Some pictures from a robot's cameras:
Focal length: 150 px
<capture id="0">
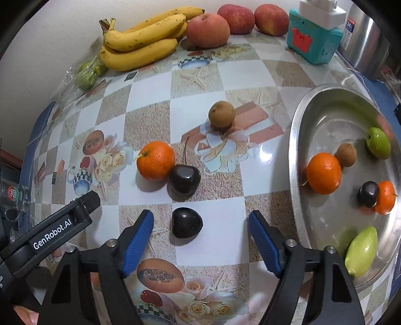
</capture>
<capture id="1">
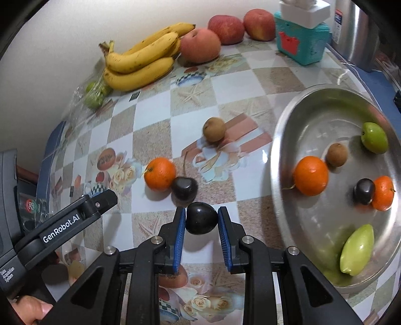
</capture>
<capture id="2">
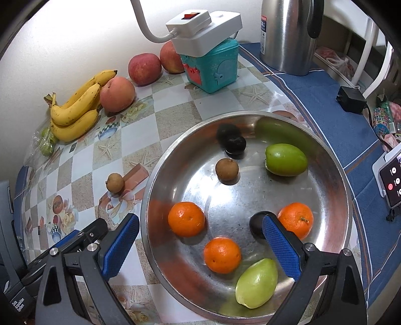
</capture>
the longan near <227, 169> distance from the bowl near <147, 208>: 9.1 centimeters
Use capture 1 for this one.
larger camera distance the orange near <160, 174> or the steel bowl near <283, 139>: The orange
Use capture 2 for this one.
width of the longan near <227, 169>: 2.5 centimeters
